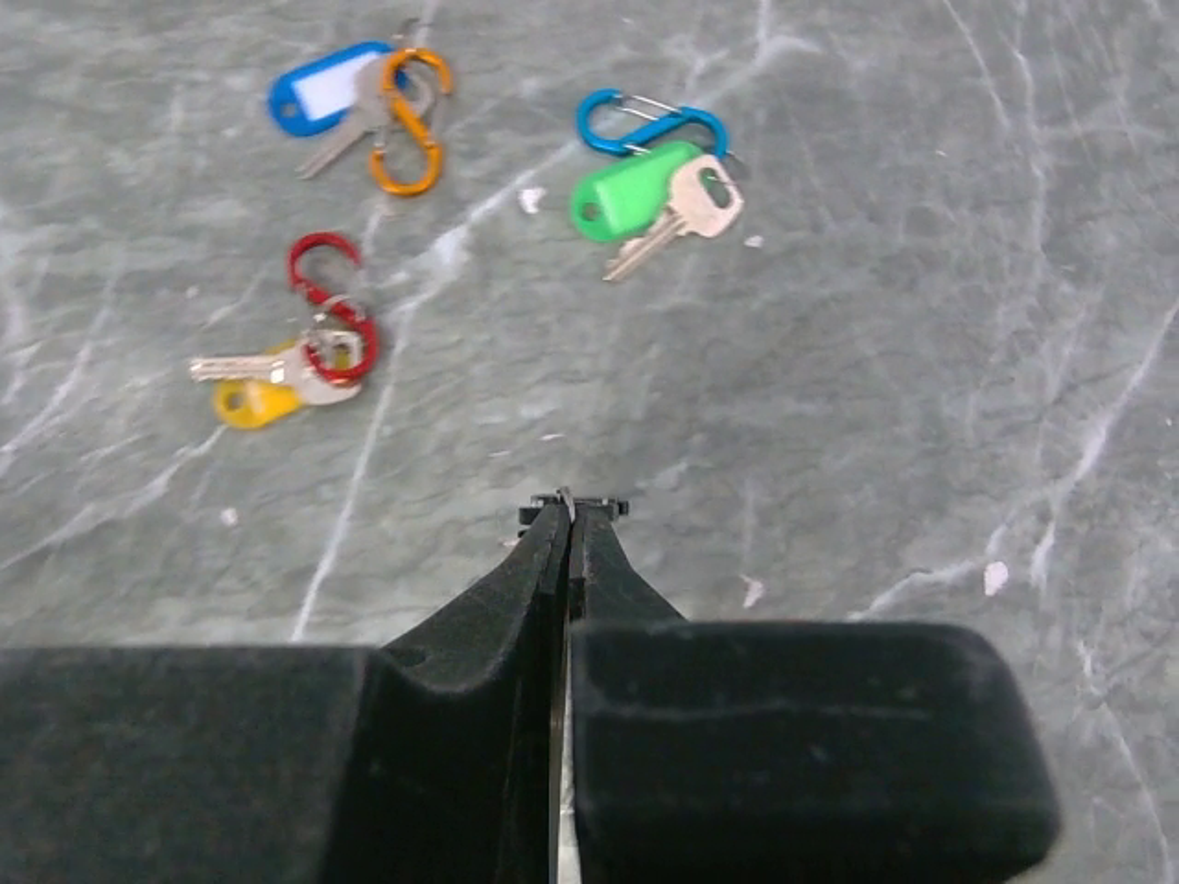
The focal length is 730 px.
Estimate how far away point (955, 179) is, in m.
0.251
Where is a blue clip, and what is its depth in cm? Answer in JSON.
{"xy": [677, 118], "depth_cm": 24.5}
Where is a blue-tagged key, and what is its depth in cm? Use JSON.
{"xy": [314, 96], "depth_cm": 24.3}
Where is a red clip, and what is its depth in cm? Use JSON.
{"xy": [341, 308], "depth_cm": 22.8}
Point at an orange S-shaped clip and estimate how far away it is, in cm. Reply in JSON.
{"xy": [402, 111], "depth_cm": 24.0}
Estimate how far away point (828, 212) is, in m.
0.247
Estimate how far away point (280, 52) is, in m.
0.250
